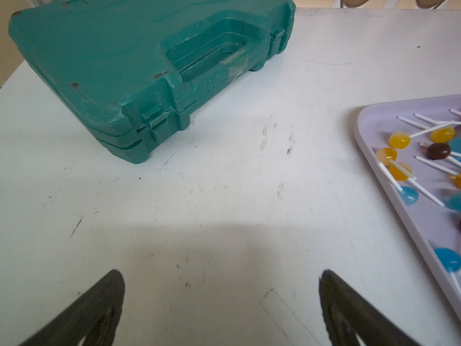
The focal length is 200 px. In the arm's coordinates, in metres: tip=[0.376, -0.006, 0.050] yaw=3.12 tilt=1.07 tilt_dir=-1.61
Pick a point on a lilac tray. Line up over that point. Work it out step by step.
Lilac tray: at (430, 220)
Going straight down, the gripper lands at: (220, 288)
Gap right in the picture ≈ 0.158 m
Gap up in the picture ≈ 0.040 m
Picture right, in the arm's axes = (cos(yaw), sin(yaw)) = (cos(3.12), sin(3.12)) = (-1.000, 0.022)
Picture up, in the arm's axes = (-sin(yaw), cos(yaw)) = (-0.022, -1.000)
Move = gap right × picture right + gap up × picture up = 0.158 × (-1.000, 0.022) + 0.040 × (-0.022, -1.000) = (-0.159, -0.037) m
New position = tip + move = (0.376, -0.006) + (-0.159, -0.037) = (0.217, -0.043) m
Distance to move = √((-0.159)² + (-0.037)²) = 0.163 m
Lined up before the move (within 0.02 m)? 0.163 ≥ 0.02, so no
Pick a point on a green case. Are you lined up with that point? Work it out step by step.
Green case: at (135, 57)
Going straight down, the gripper lands at: (220, 288)
Gap right in the picture ≈ -0.068 m
Gap up in the picture ≈ 0.145 m
Picture right, in the arm's axes = (cos(yaw), sin(yaw)) = (cos(3.12), sin(3.12)) = (-1.000, 0.022)
Picture up, in the arm's axes = (-sin(yaw), cos(yaw)) = (-0.022, -1.000)
Move = gap right × picture right + gap up × picture up = -0.068 × (-1.000, 0.022) + 0.145 × (-0.022, -1.000) = (0.065, -0.146) m
New position = tip + move = (0.376, -0.006) + (0.065, -0.146) = (0.441, -0.152) m
Distance to move = √(0.065² + (-0.146)²) = 0.160 m
Lined up (within 0.02 m)? 0.160 ≥ 0.02, so no
